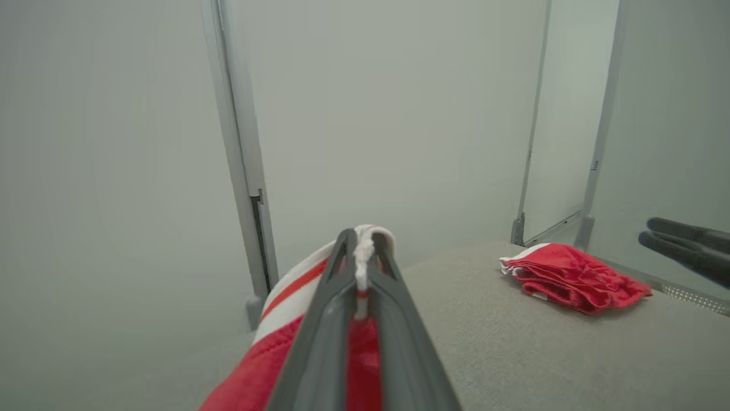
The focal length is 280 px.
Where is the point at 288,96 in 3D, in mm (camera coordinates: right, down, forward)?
(-142, -227, 521)

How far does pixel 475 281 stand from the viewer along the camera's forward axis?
1.614 ft

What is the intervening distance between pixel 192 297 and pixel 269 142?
33.9cm

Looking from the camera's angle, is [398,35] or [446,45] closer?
[398,35]

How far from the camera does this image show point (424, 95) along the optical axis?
0.68m

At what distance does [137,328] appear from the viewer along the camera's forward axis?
21.23 inches

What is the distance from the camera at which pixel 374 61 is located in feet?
1.93

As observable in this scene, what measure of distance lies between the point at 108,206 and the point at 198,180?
15.1 centimetres

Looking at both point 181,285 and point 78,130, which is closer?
point 78,130

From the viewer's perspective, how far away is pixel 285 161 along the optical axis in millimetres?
549

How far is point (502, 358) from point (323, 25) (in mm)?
611

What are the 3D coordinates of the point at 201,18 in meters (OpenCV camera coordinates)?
(-0.260, -0.315, 0.428)

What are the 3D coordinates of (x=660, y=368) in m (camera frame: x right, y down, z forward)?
(0.340, 0.174, 0.300)

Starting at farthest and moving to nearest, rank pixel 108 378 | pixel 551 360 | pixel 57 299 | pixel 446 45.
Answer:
pixel 446 45
pixel 108 378
pixel 57 299
pixel 551 360

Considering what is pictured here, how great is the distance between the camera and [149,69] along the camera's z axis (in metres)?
0.42

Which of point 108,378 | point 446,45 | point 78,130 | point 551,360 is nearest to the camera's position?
point 551,360

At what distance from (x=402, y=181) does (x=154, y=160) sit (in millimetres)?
517

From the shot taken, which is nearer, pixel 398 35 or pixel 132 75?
pixel 132 75

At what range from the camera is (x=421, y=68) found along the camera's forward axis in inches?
25.77

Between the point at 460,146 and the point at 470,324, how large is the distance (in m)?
0.55

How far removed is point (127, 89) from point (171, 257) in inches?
11.41

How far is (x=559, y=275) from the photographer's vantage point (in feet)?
1.28

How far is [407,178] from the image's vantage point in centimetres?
72.1
